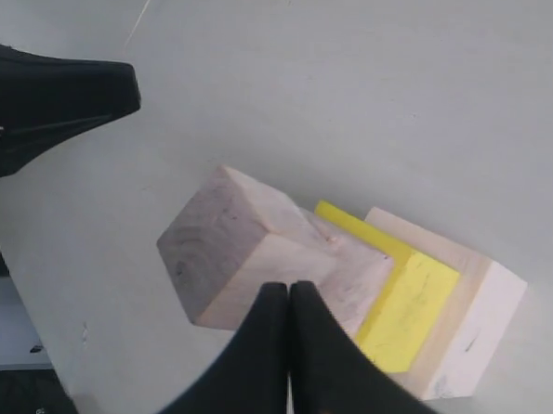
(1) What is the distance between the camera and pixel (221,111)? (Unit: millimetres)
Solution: 562 mm
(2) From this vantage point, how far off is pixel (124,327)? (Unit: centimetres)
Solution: 56.3 cm
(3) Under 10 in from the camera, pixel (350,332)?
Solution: yep
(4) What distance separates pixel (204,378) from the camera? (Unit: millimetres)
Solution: 76 mm
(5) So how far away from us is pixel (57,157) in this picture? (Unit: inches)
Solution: 33.0 in
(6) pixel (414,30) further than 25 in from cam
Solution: nope
